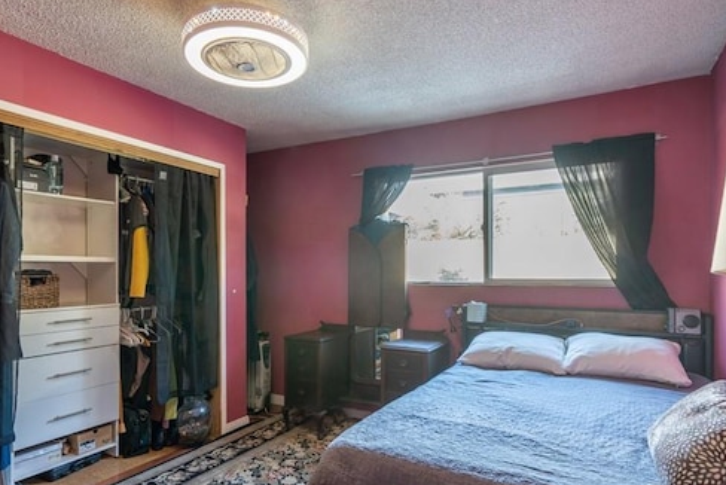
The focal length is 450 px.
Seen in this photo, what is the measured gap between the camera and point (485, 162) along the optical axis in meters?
3.51

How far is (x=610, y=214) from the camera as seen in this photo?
3.08 meters

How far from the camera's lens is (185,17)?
2.09 meters

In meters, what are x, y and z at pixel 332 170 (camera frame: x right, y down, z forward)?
(-0.29, -0.67, 4.16)

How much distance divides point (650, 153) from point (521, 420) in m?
2.11

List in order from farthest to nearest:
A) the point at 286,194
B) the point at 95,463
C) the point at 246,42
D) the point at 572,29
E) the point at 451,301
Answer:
the point at 286,194
the point at 451,301
the point at 95,463
the point at 572,29
the point at 246,42

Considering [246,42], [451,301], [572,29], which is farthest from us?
[451,301]

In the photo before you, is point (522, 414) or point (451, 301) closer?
point (522, 414)

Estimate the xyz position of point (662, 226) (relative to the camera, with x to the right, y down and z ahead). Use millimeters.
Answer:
(1958, -99, 3014)

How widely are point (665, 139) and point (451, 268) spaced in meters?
1.67

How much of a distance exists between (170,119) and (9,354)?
177cm

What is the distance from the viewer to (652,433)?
1.62m

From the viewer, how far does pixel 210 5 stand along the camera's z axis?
1.87 m

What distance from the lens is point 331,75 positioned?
2769 millimetres

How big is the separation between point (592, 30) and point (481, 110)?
1184 millimetres

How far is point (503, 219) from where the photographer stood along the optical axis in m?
3.54

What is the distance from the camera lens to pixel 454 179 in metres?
3.74

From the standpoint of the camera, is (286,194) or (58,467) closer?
(58,467)

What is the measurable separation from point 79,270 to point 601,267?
3.75 m

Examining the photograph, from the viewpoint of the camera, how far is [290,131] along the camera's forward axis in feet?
12.9

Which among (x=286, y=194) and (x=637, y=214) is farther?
(x=286, y=194)

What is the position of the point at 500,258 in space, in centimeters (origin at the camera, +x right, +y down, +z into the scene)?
(106, 12, 352)

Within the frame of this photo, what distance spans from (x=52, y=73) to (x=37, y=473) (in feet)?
7.68
